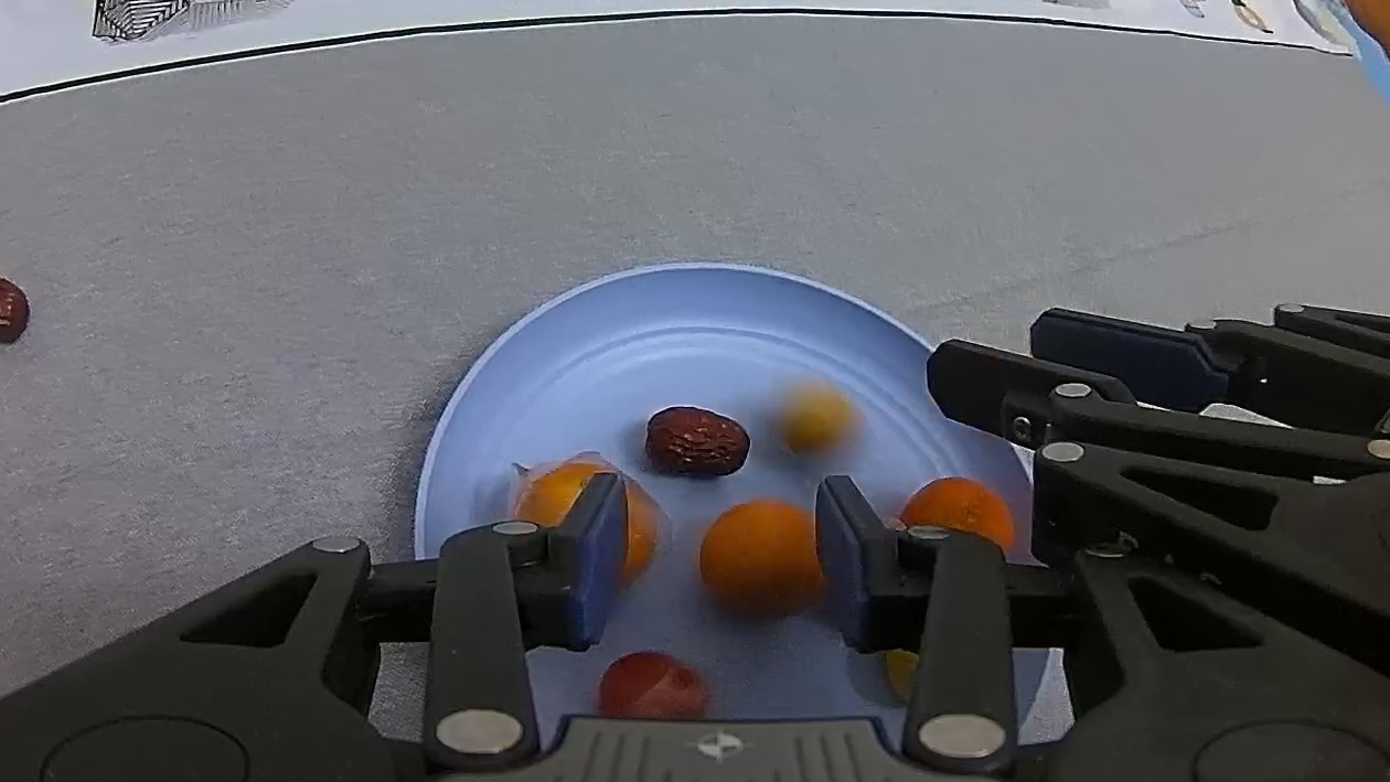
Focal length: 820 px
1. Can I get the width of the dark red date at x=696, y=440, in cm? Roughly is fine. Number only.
2
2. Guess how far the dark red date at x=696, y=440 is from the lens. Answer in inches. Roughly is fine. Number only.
10
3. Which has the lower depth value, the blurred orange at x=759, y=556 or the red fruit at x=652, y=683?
red fruit
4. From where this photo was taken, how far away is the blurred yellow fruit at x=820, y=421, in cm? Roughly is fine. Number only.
28
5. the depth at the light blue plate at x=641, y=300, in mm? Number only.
279
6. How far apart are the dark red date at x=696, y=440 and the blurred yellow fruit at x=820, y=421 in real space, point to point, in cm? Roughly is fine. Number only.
5
